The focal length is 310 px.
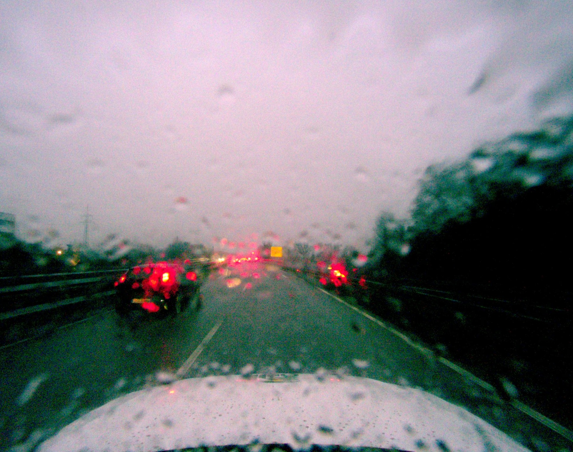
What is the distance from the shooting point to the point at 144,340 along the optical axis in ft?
20.1

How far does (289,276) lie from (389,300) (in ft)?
194

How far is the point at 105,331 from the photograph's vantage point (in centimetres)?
623

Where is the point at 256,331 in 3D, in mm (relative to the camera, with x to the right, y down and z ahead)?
(-633, 2190, 6270)

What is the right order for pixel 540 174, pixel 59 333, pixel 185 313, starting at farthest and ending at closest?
pixel 540 174 > pixel 185 313 > pixel 59 333

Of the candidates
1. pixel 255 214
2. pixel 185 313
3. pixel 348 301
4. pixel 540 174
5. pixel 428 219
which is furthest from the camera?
pixel 255 214

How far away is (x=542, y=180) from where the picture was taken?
25.9 m

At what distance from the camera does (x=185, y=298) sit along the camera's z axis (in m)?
9.44

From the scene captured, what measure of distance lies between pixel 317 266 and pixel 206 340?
232 ft

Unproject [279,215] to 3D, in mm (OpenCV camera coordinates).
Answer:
(-1680, -2224, 69620)

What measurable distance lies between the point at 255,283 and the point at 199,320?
203 feet

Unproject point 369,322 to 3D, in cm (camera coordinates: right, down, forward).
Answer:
(196, 227, 727)

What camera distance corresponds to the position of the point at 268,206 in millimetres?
69390

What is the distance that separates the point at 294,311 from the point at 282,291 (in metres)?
60.8

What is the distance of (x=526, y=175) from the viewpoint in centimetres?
2918

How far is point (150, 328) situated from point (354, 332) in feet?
14.7

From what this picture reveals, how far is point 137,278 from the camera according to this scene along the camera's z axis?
22.1 ft

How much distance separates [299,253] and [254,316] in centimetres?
6185

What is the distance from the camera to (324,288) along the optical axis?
48.7ft

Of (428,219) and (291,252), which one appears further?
(291,252)

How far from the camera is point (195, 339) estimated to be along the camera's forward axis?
225 inches

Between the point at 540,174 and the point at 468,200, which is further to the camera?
the point at 468,200
